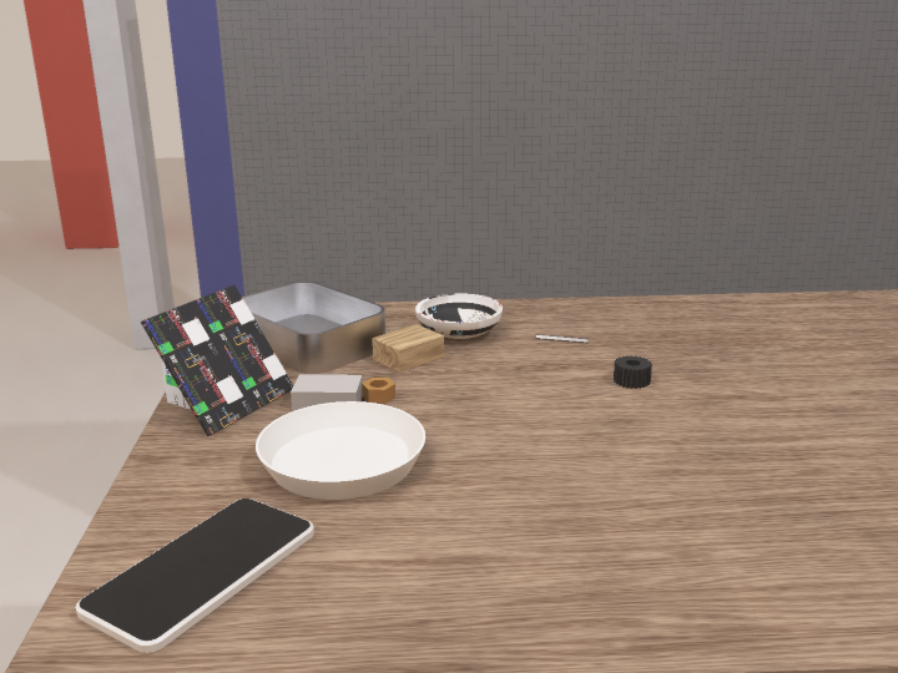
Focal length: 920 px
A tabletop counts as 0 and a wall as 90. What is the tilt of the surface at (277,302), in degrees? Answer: 90
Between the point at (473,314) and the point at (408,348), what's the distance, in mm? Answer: 142
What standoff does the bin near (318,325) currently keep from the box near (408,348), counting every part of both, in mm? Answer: 10
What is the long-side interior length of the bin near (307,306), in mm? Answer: 137
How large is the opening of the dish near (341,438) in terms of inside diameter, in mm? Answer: 126
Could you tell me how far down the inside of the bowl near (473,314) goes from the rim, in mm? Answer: 25
